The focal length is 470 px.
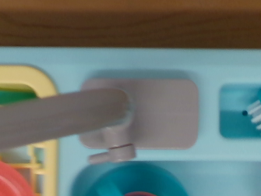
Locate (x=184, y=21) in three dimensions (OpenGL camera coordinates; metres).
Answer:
(0.050, 0.071, -0.455)

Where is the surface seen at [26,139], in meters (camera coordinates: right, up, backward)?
(-0.039, -0.016, -0.177)

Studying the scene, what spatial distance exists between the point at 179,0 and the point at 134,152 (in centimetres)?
20.8

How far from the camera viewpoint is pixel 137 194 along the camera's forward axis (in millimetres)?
354

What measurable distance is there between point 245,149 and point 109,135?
0.365 feet

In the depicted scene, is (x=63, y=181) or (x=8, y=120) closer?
(x=8, y=120)

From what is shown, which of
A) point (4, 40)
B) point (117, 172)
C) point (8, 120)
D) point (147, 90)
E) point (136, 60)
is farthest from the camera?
point (4, 40)

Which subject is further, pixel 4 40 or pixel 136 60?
pixel 4 40

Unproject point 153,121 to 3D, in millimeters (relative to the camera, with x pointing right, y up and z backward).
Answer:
(16, -16, -326)

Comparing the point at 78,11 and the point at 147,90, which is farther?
the point at 78,11

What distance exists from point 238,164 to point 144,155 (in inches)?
4.22

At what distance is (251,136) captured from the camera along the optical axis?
0.380 m

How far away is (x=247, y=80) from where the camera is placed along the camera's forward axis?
355mm

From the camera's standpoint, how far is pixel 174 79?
332 mm

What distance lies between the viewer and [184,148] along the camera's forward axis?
0.331 m

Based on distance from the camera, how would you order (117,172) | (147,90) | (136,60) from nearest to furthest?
(147,90) < (136,60) < (117,172)

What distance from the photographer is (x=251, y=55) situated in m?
0.359

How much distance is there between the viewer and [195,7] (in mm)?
457

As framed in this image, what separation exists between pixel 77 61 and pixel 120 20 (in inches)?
4.65

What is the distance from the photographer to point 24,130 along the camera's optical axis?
0.574 feet

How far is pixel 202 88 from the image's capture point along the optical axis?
0.349 meters

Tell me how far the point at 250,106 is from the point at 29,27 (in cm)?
21.2

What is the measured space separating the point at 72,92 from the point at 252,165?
0.254m
